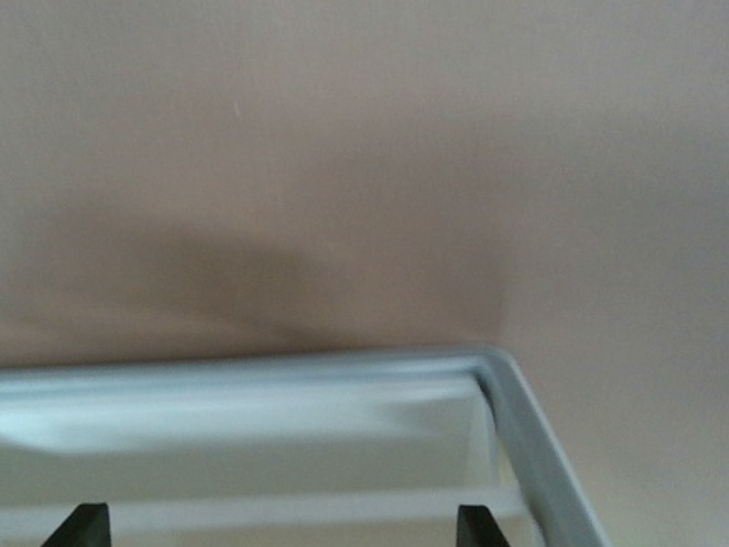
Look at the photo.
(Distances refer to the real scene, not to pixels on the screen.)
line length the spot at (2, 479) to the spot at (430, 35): 28 cm.
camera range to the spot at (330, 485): 29 cm.
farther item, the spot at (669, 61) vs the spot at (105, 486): The spot at (105, 486).
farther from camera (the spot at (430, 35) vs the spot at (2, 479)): The spot at (2, 479).
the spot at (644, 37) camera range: 22 cm.
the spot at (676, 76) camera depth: 23 cm.
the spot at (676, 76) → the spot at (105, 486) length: 31 cm.
